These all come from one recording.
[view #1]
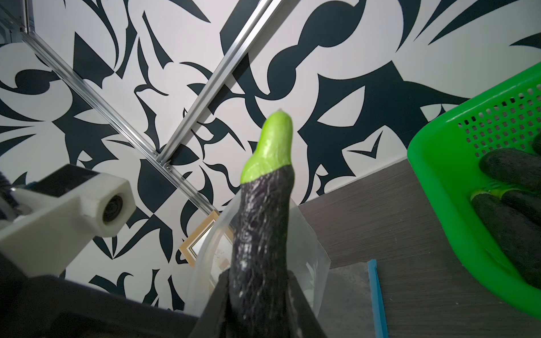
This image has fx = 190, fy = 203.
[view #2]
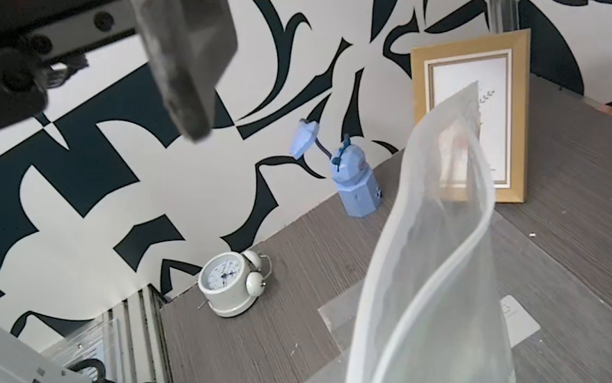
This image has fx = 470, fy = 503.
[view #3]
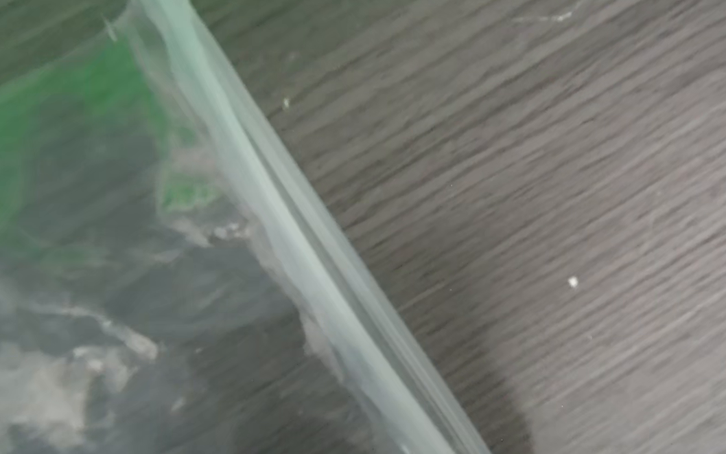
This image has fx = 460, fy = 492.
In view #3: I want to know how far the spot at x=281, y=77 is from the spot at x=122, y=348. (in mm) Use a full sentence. distance from the spot at x=281, y=77 to the spot at x=122, y=348 is roughly 58 millimeters
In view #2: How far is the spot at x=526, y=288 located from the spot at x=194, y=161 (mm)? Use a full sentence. The actual distance between the spot at x=526, y=288 and the spot at x=194, y=161 is close to 507 millimeters.
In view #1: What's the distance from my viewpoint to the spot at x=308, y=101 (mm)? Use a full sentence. Judging by eye, the spot at x=308, y=101 is 463 millimeters from the camera.
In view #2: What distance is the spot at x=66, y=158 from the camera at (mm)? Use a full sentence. The distance from the camera to the spot at x=66, y=158 is 686 millimeters.
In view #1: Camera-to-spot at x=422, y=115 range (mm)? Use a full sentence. The distance between the lens and the spot at x=422, y=115 is 416 millimeters.
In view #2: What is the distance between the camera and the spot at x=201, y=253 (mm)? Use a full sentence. The spot at x=201, y=253 is at a depth of 830 millimeters.
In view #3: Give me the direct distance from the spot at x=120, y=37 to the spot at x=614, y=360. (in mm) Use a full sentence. As the crow flies, the spot at x=120, y=37 to the spot at x=614, y=360 is 117 millimeters.
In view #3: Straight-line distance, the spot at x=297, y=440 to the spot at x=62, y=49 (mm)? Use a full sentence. Going straight from the spot at x=297, y=440 to the spot at x=62, y=49 covers 82 millimeters.
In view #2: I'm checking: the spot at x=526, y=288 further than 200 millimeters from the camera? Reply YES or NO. YES.
